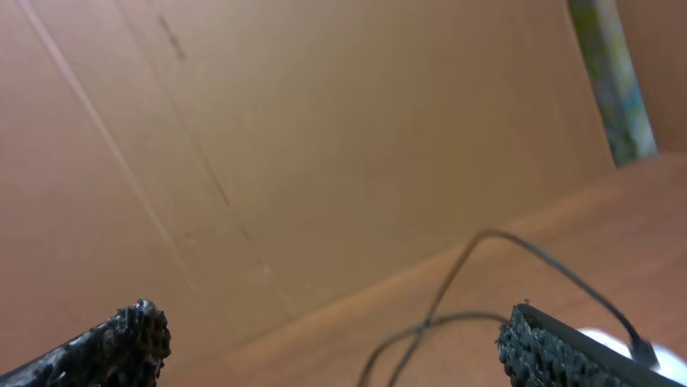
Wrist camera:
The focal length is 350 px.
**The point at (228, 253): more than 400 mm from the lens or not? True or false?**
True

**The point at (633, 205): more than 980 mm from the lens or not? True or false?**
False

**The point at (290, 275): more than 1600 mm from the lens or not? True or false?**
False

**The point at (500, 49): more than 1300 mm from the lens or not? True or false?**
False

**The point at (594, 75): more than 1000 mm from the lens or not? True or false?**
False

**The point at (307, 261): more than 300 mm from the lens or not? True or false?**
True

